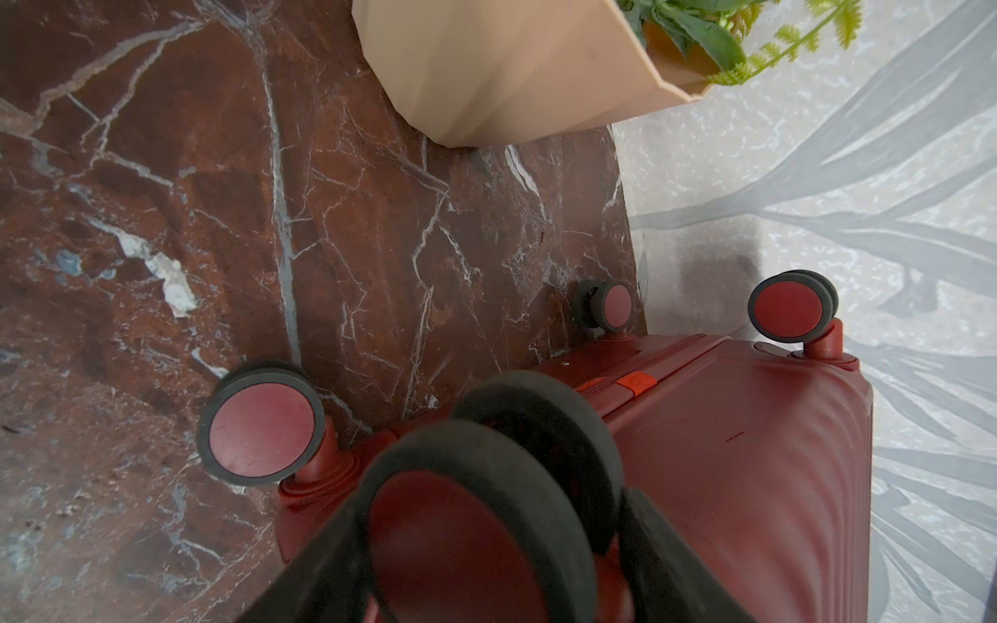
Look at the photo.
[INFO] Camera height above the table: 26 cm
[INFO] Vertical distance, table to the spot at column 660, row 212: 3 cm
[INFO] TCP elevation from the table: 19 cm
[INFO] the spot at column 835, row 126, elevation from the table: 21 cm
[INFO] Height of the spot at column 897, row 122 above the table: 25 cm
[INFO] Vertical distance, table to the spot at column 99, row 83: 0 cm
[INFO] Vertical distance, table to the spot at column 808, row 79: 19 cm
